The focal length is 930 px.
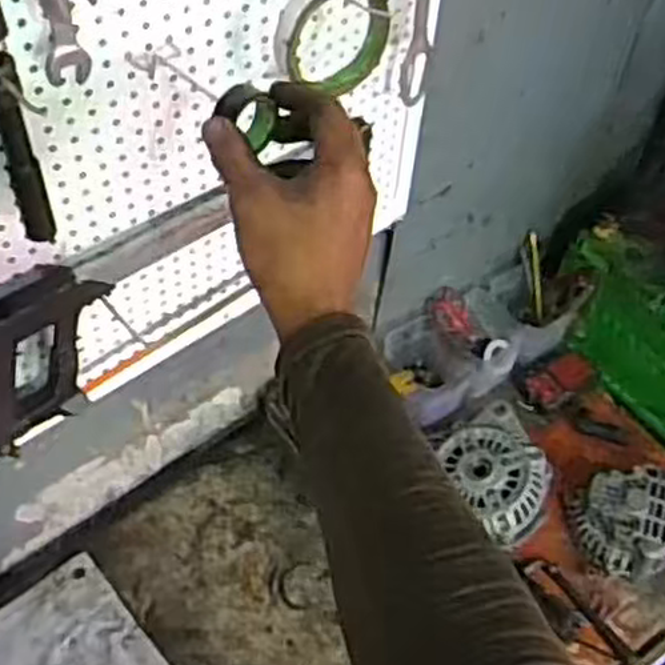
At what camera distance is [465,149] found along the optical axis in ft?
3.481

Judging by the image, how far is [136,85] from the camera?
25.09 inches

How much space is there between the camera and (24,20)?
21.71 inches

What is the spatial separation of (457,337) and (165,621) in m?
0.532

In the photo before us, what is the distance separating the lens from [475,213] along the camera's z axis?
3.896 ft

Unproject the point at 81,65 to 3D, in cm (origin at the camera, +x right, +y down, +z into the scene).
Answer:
(-15.4, -16.4, 57.4)

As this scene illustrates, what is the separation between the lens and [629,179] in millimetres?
1407

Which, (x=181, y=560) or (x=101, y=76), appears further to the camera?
(x=181, y=560)

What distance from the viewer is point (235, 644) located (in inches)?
39.06

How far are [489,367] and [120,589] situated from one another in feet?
1.838

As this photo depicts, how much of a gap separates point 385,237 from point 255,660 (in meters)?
0.488

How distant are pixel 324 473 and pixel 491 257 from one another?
90.2 centimetres

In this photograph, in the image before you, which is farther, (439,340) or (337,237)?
(439,340)

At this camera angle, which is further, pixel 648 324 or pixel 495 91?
pixel 648 324

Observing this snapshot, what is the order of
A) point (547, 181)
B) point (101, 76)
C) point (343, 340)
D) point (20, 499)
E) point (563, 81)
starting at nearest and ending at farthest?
point (343, 340) < point (101, 76) < point (20, 499) < point (563, 81) < point (547, 181)

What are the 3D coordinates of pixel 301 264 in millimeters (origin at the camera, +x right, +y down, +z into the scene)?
(-15, -35, 474)

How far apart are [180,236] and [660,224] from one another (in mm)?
883

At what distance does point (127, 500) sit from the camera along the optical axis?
1105mm

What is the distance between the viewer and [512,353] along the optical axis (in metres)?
1.279

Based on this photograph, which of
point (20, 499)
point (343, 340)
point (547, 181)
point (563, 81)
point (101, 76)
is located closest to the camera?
point (343, 340)

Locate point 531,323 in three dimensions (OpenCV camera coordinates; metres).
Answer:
(0.281, -0.014, 1.303)

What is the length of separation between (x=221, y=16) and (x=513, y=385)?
0.802m

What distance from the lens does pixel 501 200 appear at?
120.7cm
